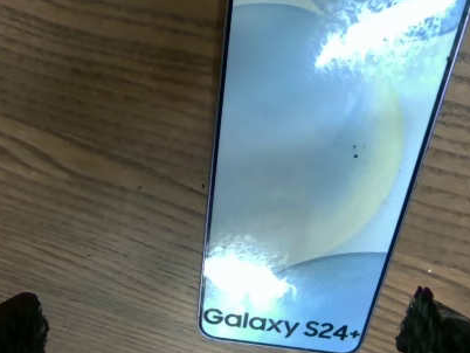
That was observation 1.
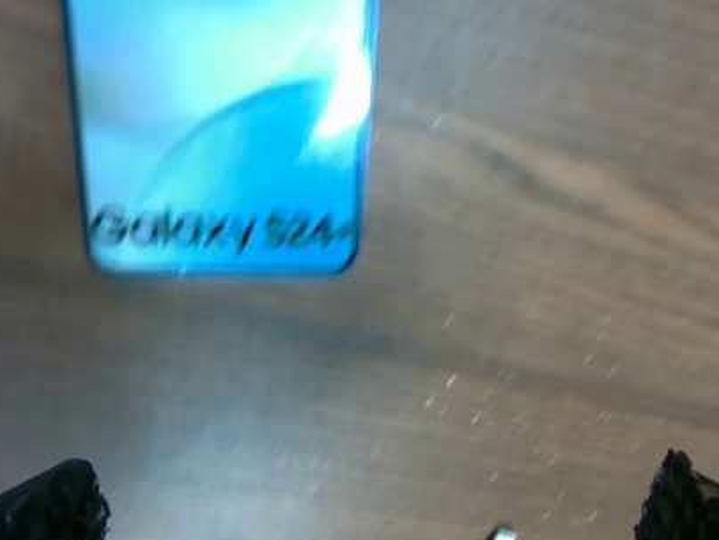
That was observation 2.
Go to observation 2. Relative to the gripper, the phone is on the left.
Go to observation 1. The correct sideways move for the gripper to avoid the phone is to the left.
